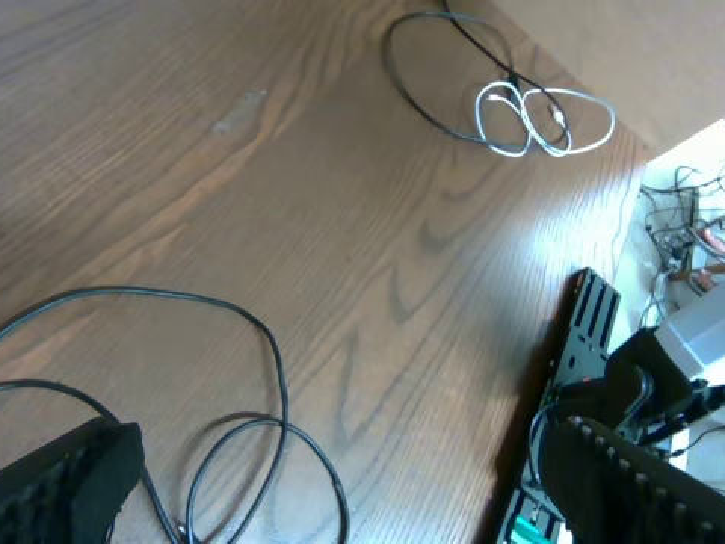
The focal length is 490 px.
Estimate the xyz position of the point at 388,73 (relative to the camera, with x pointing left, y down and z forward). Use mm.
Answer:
(-33, -251, 622)

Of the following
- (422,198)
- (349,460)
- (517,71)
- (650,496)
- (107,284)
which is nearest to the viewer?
(650,496)

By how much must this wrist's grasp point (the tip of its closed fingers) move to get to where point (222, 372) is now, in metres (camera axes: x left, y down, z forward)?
(0.111, 0.049, 0.305)

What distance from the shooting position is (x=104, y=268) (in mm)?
386

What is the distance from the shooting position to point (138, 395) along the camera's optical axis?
0.365 m

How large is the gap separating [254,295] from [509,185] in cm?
38.1

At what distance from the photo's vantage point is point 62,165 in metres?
0.400

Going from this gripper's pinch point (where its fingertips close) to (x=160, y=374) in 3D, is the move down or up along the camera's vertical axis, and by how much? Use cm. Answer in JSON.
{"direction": "down", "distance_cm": 4.6}

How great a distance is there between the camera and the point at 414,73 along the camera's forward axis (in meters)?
0.643

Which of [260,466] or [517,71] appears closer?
[260,466]

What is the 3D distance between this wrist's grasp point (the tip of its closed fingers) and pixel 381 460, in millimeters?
364

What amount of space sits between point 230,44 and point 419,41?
0.273m

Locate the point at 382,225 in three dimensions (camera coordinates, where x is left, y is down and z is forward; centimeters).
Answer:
(-2.1, -4.9, 52.8)

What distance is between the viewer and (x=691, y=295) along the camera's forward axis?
2.319 m

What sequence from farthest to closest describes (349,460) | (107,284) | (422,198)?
(422,198) > (349,460) > (107,284)

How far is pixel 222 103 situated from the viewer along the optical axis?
494 millimetres

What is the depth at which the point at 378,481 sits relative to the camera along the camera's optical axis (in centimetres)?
42.6

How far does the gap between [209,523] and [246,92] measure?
15.97 inches

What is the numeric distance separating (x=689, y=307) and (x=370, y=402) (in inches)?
10.85

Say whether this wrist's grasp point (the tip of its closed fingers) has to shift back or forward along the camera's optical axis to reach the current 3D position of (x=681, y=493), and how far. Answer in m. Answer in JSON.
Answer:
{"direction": "back", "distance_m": 0.029}

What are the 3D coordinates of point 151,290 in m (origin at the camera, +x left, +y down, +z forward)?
(0.173, 0.015, 0.395)

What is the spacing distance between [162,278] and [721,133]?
12.086ft

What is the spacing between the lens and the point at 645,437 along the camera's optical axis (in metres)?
0.457

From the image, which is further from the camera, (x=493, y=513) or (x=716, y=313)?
(x=493, y=513)

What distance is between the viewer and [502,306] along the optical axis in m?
0.563

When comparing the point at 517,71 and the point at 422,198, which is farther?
the point at 517,71

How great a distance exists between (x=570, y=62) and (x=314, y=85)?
1.569 feet
